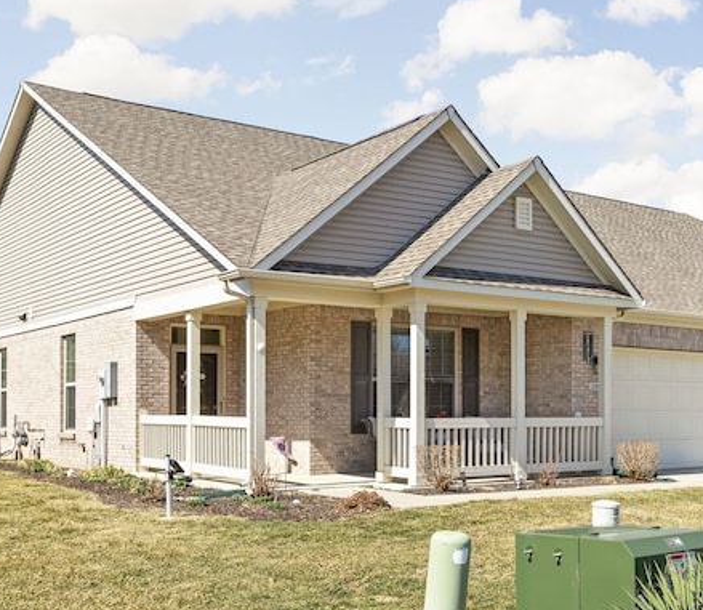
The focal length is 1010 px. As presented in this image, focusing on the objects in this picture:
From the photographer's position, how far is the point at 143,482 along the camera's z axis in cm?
1595

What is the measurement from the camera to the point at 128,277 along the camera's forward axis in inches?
751

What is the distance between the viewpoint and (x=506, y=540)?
36.1ft

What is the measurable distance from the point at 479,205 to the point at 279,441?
515 cm

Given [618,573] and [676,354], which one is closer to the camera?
[618,573]

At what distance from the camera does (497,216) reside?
17427 mm

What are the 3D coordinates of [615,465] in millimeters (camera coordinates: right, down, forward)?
(4772, 2898, 18322)

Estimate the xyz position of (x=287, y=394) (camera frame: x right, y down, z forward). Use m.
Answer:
(-1.11, 1.55, 17.32)

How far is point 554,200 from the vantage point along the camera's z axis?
17861 mm

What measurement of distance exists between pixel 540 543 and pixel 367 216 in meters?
10.9

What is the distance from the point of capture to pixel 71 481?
17.7 meters

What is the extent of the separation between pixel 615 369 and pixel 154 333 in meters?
8.95

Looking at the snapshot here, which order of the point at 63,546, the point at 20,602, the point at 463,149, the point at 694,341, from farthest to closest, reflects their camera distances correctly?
1. the point at 694,341
2. the point at 463,149
3. the point at 63,546
4. the point at 20,602

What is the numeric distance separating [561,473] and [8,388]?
1430cm

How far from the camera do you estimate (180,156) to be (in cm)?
1980

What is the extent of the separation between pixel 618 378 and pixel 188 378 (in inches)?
338

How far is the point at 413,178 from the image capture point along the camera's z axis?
17.5 meters

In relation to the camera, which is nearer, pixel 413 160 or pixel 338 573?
pixel 338 573

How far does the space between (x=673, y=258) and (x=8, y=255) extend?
54.1 feet

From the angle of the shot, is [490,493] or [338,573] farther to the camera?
[490,493]

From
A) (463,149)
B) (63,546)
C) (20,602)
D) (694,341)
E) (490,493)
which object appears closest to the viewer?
(20,602)

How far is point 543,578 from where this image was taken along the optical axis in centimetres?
626

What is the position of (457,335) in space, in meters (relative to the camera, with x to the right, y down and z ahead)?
(1.96, 0.57, 18.78)
